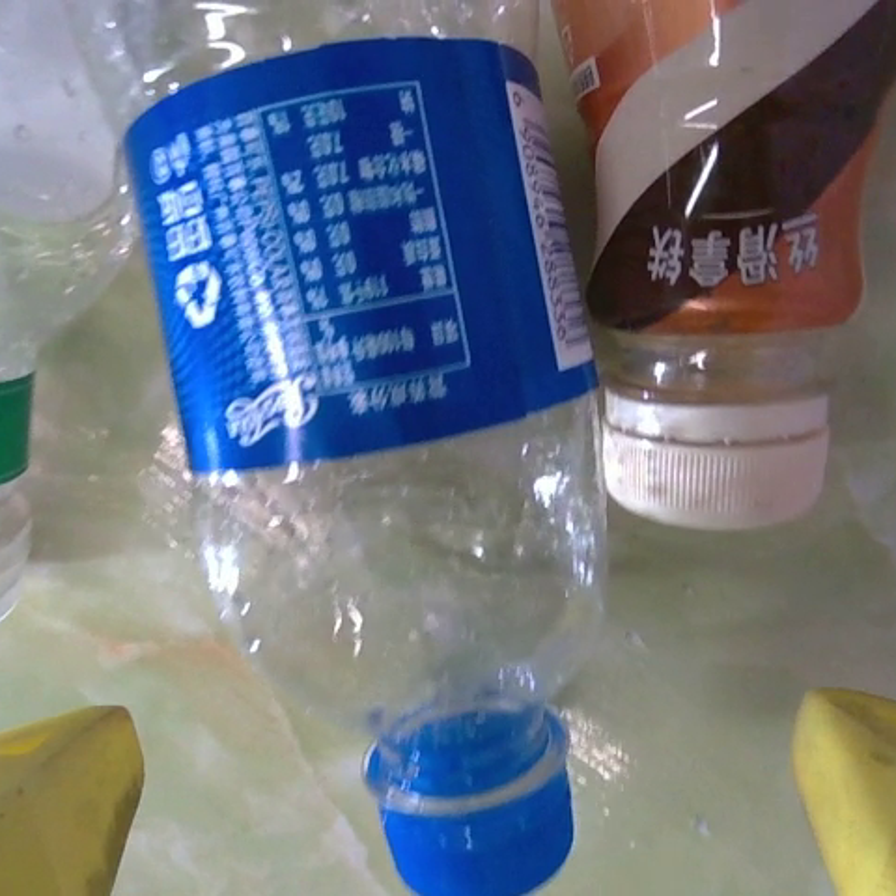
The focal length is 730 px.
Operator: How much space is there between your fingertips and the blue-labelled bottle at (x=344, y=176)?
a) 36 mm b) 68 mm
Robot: b) 68 mm
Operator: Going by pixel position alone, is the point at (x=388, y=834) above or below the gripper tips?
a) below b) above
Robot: a) below
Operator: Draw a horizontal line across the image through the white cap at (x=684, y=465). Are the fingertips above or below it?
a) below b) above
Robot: a) below
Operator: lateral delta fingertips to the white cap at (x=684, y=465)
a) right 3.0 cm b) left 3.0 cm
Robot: a) right 3.0 cm
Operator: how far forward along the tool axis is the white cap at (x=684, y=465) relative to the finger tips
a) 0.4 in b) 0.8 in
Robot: b) 0.8 in
